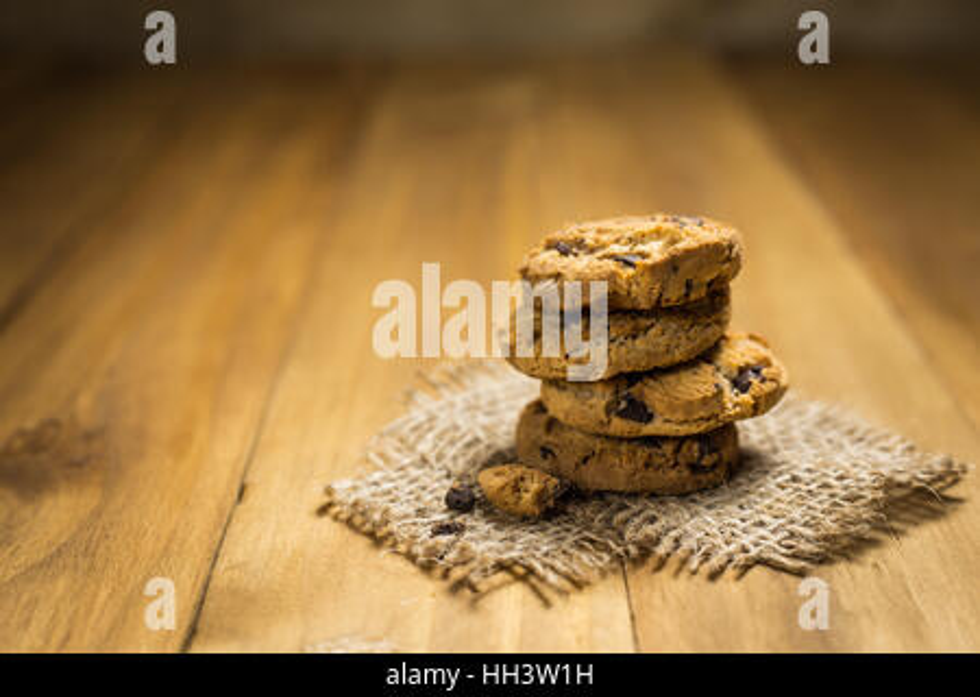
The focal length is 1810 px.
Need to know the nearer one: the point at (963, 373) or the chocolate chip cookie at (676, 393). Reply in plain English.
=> Looking at the point at (963, 373) and the chocolate chip cookie at (676, 393), what sits nearer the lens is the chocolate chip cookie at (676, 393).
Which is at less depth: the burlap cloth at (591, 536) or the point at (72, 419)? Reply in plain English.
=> In this photo, of the burlap cloth at (591, 536) and the point at (72, 419), the one closer to the camera is the burlap cloth at (591, 536).
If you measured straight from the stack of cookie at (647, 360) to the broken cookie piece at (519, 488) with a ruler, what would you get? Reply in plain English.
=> The distance of the stack of cookie at (647, 360) from the broken cookie piece at (519, 488) is about 4.6 centimetres.
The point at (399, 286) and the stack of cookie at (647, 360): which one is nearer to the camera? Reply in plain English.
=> Comparing the point at (399, 286) and the stack of cookie at (647, 360), the smaller distance from the camera belongs to the stack of cookie at (647, 360).
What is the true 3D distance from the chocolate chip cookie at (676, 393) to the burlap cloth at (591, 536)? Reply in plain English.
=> Going straight from the chocolate chip cookie at (676, 393) to the burlap cloth at (591, 536) covers 4.3 centimetres.
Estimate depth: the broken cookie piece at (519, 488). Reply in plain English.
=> The camera sees the broken cookie piece at (519, 488) at a depth of 46.4 centimetres.
